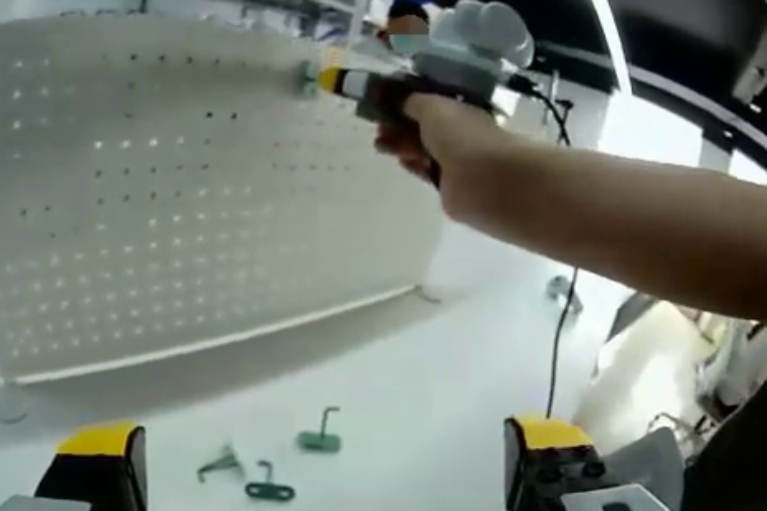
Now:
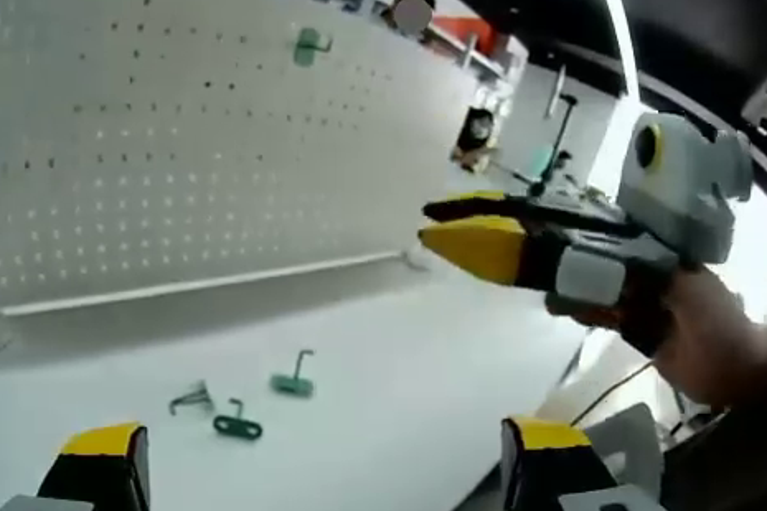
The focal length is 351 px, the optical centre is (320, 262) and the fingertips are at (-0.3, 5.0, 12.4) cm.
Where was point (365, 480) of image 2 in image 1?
out of view
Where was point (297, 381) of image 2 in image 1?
[324, 437]
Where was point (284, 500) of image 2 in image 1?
out of view
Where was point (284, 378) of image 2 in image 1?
[310, 435]
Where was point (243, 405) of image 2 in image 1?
[272, 467]
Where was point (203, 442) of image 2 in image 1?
[235, 508]
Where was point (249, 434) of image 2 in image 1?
[281, 497]
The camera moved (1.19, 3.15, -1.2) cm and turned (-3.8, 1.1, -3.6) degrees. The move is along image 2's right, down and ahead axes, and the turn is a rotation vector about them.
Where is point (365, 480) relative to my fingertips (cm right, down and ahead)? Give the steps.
In image 1: out of view, so can't triangulate
Estimated depth ≈ 27.1 cm
Right of the camera ≈ 4.0 cm
Down from the camera ≈ 19.6 cm
Offset = (right, down, depth) - fingertips = (4.0, 19.6, 27.1) - (-0.3, 5.0, 12.4) = (4.3, 14.6, 14.7) cm
If I closed now, would that point be between the fingertips? no
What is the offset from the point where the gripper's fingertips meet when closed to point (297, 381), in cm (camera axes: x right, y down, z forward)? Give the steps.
In image 1: (324, 437)
Lens distortion: too large to triangulate
Estimated depth ≈ 34.9 cm
Right of the camera ≈ -2.4 cm
Down from the camera ≈ 12.3 cm
Offset = (right, down, depth) - fingertips = (-2.4, 12.3, 34.9) - (-0.3, 5.0, 12.4) = (-2.1, 7.3, 22.5) cm
If I closed now, would that point be between the fingertips? no
